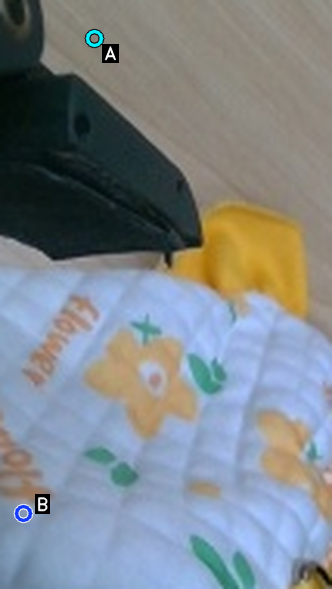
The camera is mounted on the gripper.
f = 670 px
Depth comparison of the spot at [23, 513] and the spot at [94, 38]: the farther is the spot at [94, 38].
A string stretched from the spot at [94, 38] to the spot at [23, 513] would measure 0.164 meters.
